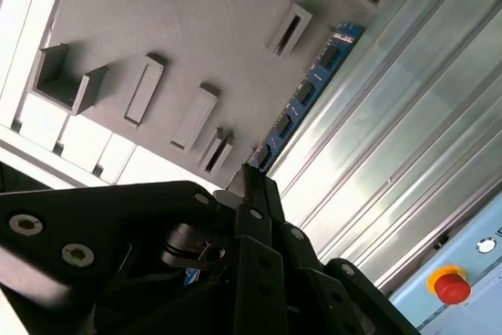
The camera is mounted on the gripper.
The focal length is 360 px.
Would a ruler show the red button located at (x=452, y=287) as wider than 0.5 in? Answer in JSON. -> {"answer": true}
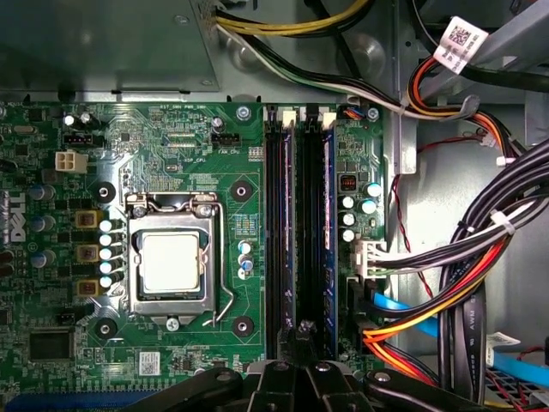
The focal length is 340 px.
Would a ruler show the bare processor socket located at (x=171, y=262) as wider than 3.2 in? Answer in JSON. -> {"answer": false}
